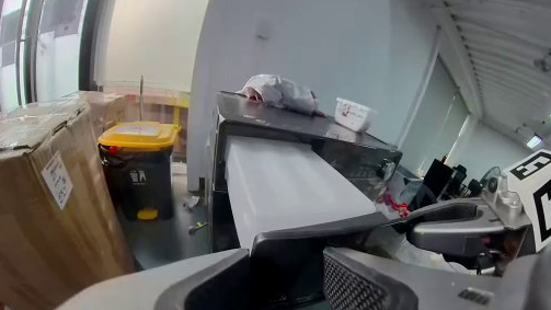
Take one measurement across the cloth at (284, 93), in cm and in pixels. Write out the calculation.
Physical size ≈ 25.8 cm
Edge pixels: (246, 83), (317, 102)
Size in the image = √((317 - 246)² + (102 - 83)²) = 73 px
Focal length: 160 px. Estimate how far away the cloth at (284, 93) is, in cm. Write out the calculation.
Distance from the camera = focal length · physical size / size in the image = 160 · 25.8 / 73 = 56.5 cm
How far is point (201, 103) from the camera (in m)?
0.94
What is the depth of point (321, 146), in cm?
32.7
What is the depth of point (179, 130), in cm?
94.1
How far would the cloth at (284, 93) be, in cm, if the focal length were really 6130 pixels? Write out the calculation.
Distance from the camera = focal length · physical size / size in the image = 6130 · 25.8 / 73 = 2166.5 cm
